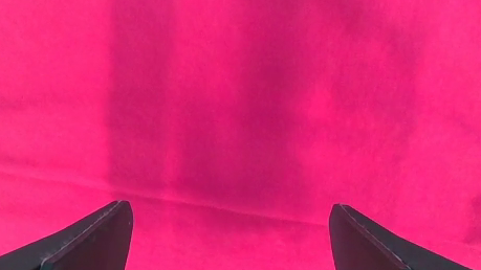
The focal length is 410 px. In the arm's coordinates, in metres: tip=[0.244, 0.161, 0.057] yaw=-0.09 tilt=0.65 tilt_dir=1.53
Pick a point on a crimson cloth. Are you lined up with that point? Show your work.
Crimson cloth: pixel (237, 74)
Where the gripper would land if it went straight down: (232, 183)
Gap right in the image ≈ 0.002 m
Gap up in the image ≈ 0.049 m
Image right, in the arm's axes = (cos(yaw), sin(yaw)) = (cos(-0.09), sin(-0.09)) = (0.996, -0.090)
Image up, in the arm's axes = (-sin(yaw), cos(yaw)) = (0.090, 0.996)
Move = gap right × image right + gap up × image up = 0.002 × (0.996, -0.090) + 0.049 × (0.090, 0.996) = (0.006, 0.049) m
Target = tip + move = (0.244, 0.161) + (0.006, 0.049) = (0.250, 0.210) m
Distance to move = √(0.006² + 0.049²) = 0.049 m
Lined up (within 0.02 m)? 0.049 ≥ 0.02, so no
